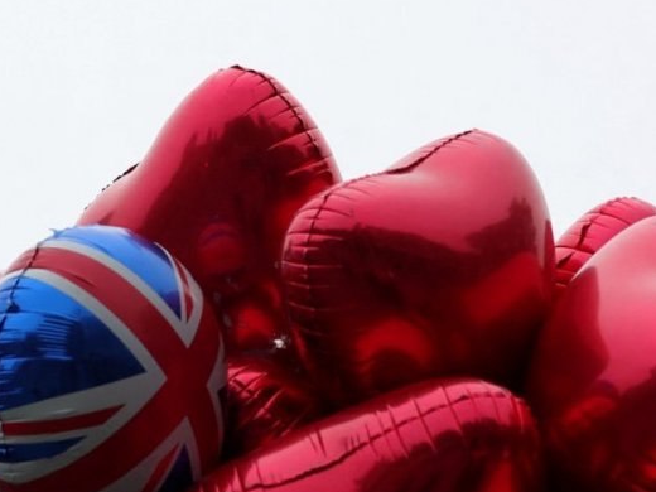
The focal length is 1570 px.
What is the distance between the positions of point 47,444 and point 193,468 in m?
0.44

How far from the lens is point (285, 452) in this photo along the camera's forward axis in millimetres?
3979

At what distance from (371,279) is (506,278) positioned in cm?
42

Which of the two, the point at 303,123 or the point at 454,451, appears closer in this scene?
the point at 454,451

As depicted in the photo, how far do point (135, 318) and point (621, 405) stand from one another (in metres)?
1.26

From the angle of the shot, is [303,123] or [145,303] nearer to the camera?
[145,303]

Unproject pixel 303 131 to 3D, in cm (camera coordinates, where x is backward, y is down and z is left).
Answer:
(-482, -35, 7)

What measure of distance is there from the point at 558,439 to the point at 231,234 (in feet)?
4.05

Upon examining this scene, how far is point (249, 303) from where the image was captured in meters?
4.92

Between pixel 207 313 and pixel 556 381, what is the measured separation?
3.21 feet

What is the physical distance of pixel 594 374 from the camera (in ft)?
13.3

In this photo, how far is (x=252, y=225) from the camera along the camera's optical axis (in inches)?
188

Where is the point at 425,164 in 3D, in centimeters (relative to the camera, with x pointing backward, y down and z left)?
(-436, -23, -27)

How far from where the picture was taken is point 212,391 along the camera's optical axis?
4305 millimetres

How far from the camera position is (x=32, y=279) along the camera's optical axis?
406 centimetres

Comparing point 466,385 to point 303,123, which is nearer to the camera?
point 466,385

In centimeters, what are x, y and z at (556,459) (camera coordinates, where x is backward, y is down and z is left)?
(-413, 57, -61)

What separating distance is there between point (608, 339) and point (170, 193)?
1.43 metres

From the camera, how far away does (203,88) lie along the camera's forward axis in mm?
4821

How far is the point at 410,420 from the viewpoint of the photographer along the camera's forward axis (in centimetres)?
387

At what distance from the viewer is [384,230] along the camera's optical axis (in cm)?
407
